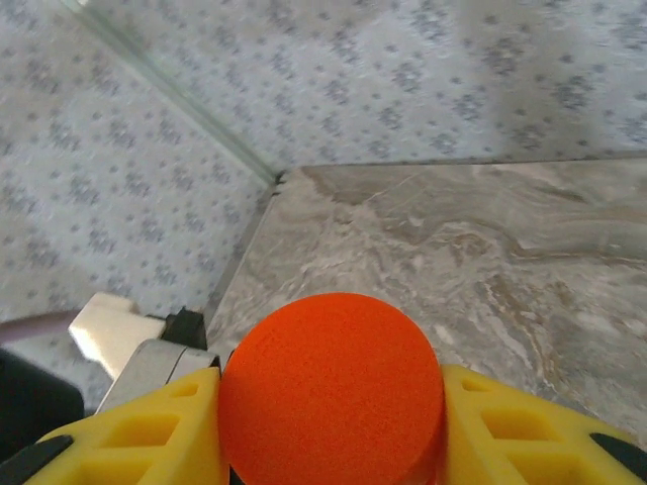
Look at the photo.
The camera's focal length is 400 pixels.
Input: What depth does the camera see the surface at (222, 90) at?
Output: Roughly 68.7 centimeters
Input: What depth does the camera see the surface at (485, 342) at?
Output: Roughly 44.7 centimeters
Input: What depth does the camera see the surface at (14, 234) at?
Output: Roughly 57.6 centimeters
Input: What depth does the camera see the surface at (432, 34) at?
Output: Roughly 42.6 centimeters
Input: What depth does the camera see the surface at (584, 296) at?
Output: Roughly 41.1 centimeters
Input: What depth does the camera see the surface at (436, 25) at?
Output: Roughly 41.5 centimeters
